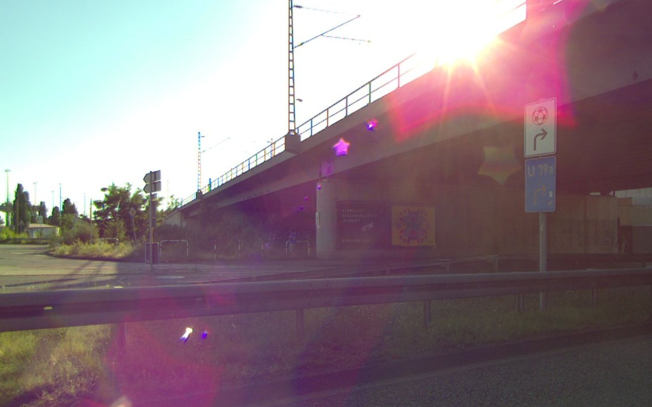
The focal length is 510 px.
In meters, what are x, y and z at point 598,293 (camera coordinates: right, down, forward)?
(5.27, 1.68, 10.36)

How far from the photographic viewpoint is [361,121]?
24942mm

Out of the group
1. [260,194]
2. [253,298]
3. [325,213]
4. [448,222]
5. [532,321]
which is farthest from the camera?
[260,194]

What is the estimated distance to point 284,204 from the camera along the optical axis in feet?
234

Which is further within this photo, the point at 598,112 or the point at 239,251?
the point at 239,251

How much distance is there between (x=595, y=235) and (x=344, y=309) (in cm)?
4118

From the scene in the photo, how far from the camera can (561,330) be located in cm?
705

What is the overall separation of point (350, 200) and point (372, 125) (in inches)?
269

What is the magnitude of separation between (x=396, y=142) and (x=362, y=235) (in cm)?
926

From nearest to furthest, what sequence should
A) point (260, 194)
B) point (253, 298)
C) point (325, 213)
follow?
1. point (253, 298)
2. point (325, 213)
3. point (260, 194)

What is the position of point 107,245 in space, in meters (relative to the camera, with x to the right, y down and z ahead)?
(-12.69, 2.34, 28.58)

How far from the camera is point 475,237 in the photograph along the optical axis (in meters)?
36.7

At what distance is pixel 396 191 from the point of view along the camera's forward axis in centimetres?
3340

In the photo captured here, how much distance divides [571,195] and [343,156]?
22045mm

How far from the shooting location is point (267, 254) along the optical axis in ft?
95.1

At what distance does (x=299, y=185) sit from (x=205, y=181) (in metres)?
27.1

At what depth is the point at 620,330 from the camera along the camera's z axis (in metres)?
7.84

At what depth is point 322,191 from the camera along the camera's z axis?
30.9 meters

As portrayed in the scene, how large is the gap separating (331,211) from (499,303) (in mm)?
21987

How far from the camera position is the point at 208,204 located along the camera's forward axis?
68514mm

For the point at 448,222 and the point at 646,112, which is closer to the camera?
the point at 646,112

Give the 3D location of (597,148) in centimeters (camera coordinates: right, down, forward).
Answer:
(1186, -231, 2372)

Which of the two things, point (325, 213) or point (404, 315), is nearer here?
point (404, 315)
